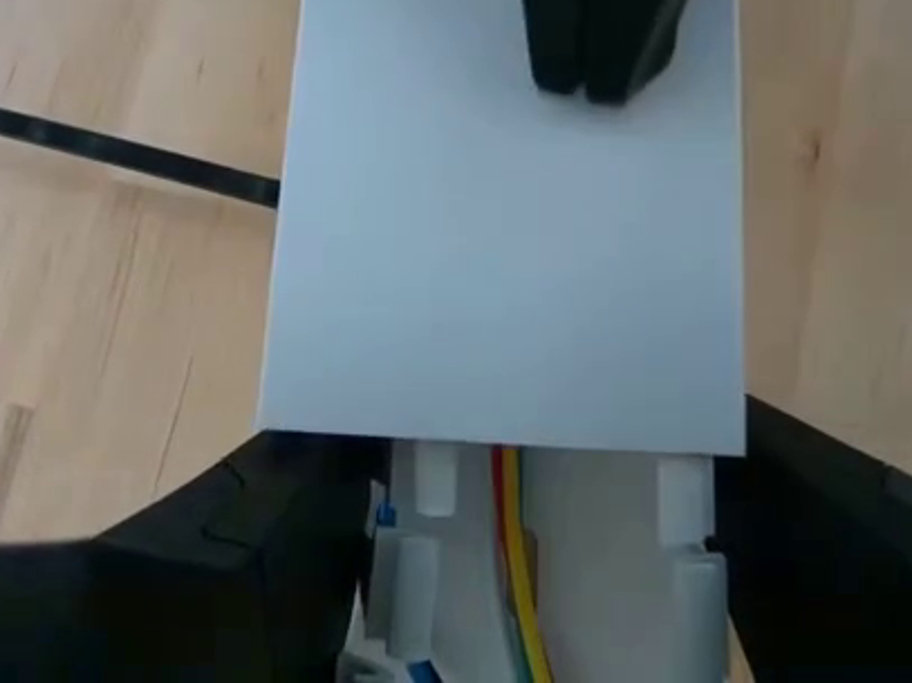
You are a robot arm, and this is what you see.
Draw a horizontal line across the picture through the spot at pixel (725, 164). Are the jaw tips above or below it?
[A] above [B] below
B
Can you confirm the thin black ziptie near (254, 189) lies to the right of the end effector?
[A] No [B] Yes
A
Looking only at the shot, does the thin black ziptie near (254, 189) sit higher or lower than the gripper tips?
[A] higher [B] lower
A
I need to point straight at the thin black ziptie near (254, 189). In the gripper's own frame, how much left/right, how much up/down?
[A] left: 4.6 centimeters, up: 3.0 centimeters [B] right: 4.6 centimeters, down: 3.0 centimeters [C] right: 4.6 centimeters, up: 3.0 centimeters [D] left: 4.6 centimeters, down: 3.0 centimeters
A
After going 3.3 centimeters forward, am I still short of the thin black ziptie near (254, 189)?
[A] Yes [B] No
B
